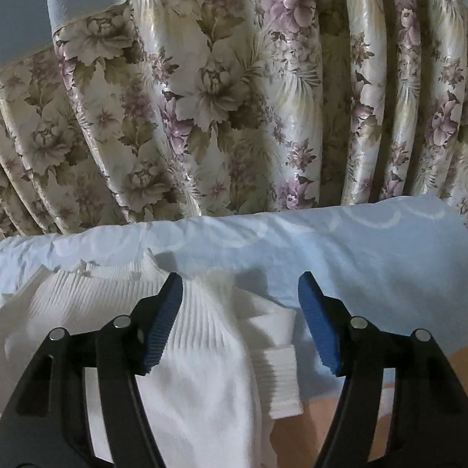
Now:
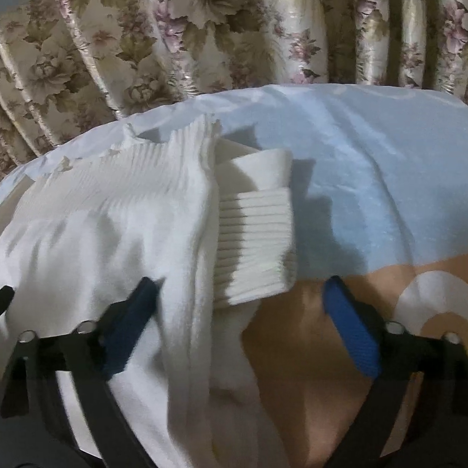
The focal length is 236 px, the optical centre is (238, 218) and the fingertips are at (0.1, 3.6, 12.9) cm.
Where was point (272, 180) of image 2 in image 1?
[282, 337]
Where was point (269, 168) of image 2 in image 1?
[280, 327]
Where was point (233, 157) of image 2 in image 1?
[251, 315]
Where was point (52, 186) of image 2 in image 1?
[73, 290]
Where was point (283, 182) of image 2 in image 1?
[289, 338]
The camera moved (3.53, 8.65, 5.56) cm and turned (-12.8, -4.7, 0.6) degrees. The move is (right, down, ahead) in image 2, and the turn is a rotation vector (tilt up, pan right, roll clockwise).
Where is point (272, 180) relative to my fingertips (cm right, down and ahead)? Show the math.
In image 1: (282, 337)
Lens distortion: too large to triangulate
Estimated depth ≈ 13.7 cm
Right of the camera = (x − centre x) × depth ÷ focal length = (272 − 238) × 13.7 ÷ 236 = 2.0 cm
Down from the camera = (y − centre y) × depth ÷ focal length = (180 − 218) × 13.7 ÷ 236 = -2.2 cm
Offset = (right, down, depth) − fingertips = (2.0, -2.2, 13.7) − (0.1, 3.6, 12.9) = (1.9, -5.8, 0.8) cm
Between the fingers? no
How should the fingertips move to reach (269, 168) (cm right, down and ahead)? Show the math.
In image 1: (280, 327)
Lens distortion: too large to triangulate
Estimated depth ≈ 14.1 cm
Right of the camera = (x − centre x) × depth ÷ focal length = (269 − 238) × 14.1 ÷ 236 = 1.9 cm
Down from the camera = (y − centre y) × depth ÷ focal length = (168 − 218) × 14.1 ÷ 236 = -3.0 cm
Offset = (right, down, depth) − fingertips = (1.9, -3.0, 14.1) − (0.1, 3.6, 12.9) = (1.8, -6.6, 1.2) cm
Between the fingers? no
